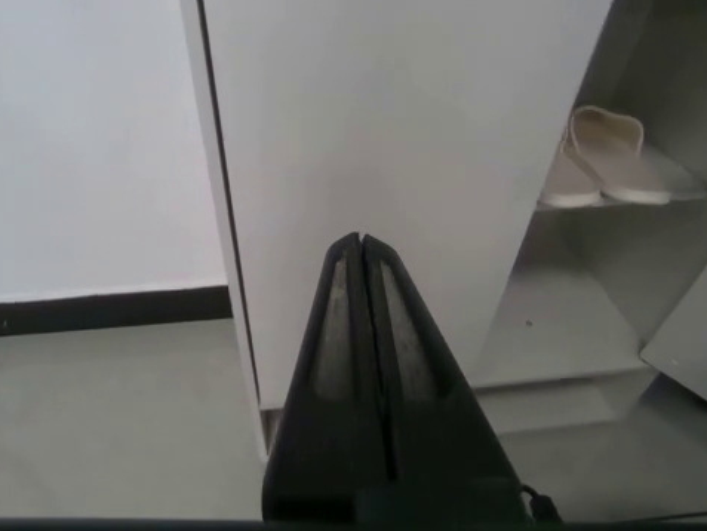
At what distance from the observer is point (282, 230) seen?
384 millimetres

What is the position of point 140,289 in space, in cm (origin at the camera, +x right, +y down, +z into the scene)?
(-36.0, 4.1, 79.5)

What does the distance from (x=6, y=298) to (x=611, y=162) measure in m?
0.899

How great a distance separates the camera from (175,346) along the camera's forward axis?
0.807m

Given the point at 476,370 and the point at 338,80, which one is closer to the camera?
the point at 338,80

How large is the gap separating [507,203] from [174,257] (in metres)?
0.546

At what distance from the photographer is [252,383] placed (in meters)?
0.507

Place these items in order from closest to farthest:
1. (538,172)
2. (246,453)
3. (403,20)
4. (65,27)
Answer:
1. (403,20)
2. (538,172)
3. (65,27)
4. (246,453)

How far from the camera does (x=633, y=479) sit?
0.718 meters

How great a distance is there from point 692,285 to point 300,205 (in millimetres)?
492

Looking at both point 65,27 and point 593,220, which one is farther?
point 593,220

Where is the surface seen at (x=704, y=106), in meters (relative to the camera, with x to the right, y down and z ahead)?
(0.399, -0.181, 0.581)

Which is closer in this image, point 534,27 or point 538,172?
point 534,27

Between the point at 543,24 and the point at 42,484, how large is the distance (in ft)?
2.580

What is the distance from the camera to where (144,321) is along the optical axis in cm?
82.6

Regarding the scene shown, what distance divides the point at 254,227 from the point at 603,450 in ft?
2.158

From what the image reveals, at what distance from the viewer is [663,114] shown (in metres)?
0.639

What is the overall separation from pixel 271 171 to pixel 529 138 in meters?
0.198

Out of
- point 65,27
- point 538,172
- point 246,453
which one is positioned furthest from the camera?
point 246,453

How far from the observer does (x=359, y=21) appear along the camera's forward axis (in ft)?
0.963

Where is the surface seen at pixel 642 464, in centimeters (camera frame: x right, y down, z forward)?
(42.3, 29.3, 73.5)

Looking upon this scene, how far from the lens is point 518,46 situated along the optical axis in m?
0.328

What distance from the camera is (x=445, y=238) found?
43.2cm
